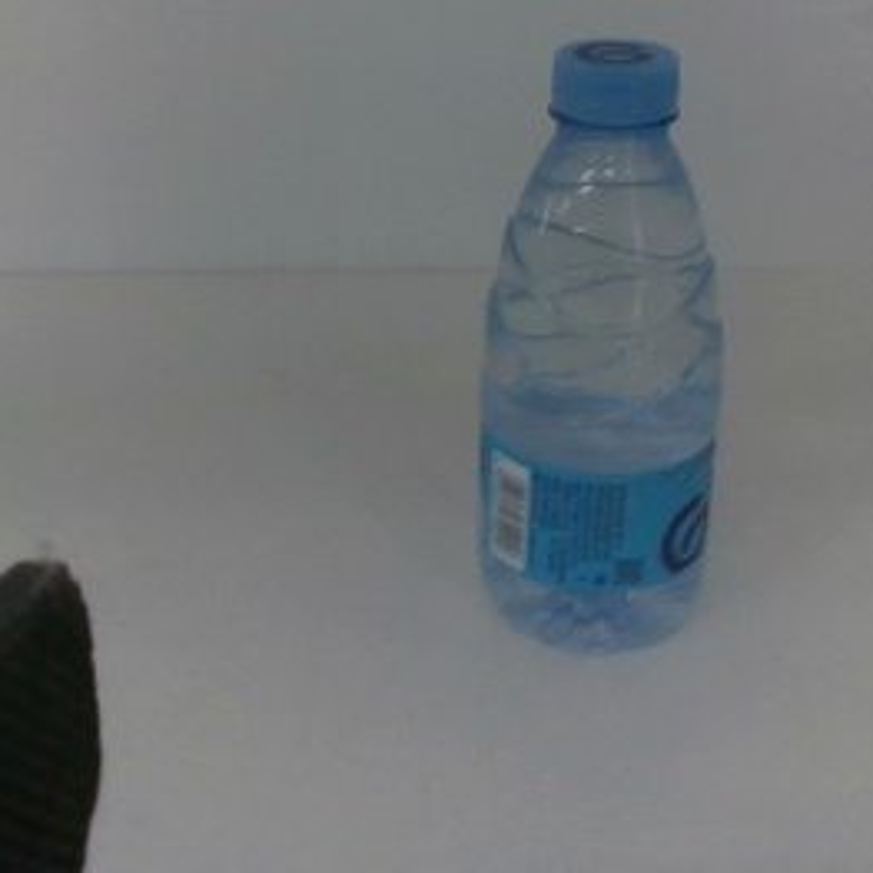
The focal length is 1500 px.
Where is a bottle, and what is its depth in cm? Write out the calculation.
Position in the image: (599, 386)
Edges: (588, 650), (617, 39)
Size in pixels = √((617 - 588)² + (650 - 39)²) = 612 px
Real size ≈ 17.0 cm
Distance = focal length · real size / size in pixels = 1500 · 17.0 / 612 = 41.7 cm
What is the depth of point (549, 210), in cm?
38.9
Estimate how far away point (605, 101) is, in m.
0.374
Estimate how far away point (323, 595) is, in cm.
45.2
